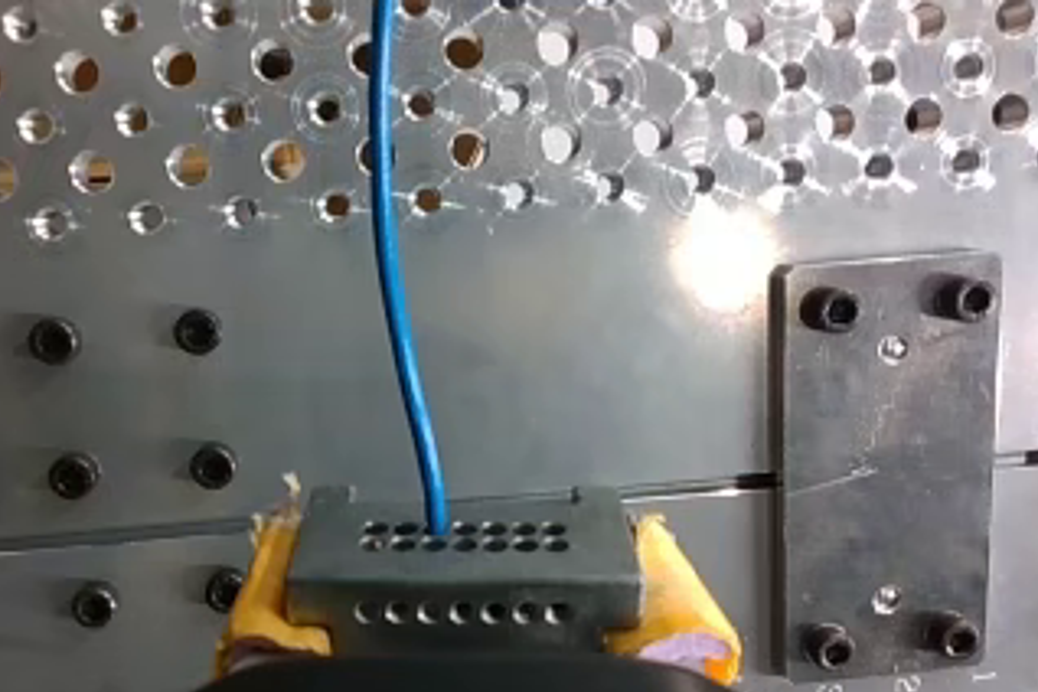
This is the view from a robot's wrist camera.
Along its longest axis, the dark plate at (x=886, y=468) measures 10.0 cm.
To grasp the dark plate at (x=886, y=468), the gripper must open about 5.1 cm.
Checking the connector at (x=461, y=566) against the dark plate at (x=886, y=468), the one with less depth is the connector.
